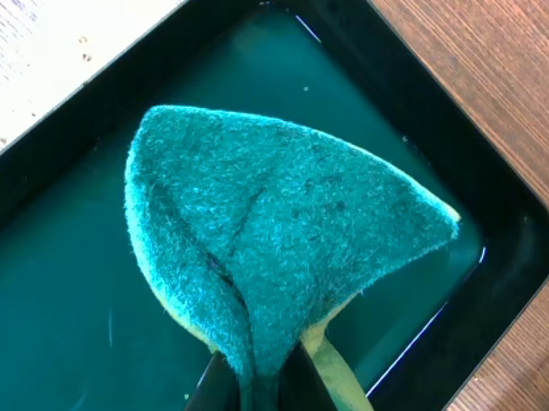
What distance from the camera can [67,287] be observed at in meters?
0.180

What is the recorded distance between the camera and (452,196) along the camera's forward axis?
22.2 centimetres

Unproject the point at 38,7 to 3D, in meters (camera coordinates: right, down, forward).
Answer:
(-0.106, -0.090, 0.189)

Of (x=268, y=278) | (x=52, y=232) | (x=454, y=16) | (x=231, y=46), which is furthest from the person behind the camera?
(x=454, y=16)

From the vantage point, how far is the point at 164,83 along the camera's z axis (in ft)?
0.641

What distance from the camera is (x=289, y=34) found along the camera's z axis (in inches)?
8.36

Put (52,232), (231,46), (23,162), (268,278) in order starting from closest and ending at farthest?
(268,278) < (23,162) < (52,232) < (231,46)

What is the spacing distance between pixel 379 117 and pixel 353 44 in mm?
38

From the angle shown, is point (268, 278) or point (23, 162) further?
point (23, 162)

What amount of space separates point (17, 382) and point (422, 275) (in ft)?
0.625

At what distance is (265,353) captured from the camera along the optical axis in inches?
3.22

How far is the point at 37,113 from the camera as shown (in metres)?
0.186

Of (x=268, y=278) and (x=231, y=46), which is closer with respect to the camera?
(x=268, y=278)

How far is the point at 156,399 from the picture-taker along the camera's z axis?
0.185 meters

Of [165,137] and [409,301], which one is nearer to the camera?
[165,137]

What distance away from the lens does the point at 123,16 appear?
19.8 cm

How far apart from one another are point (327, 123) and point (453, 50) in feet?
0.289

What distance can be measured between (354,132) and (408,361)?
0.114m

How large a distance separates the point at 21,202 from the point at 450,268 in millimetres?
204

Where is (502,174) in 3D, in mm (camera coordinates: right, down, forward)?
(100, -14, 190)

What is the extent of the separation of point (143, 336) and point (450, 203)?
0.535 feet

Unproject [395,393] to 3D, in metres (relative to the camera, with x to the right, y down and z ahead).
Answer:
(0.055, 0.085, 0.194)

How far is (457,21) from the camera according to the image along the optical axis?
240 mm
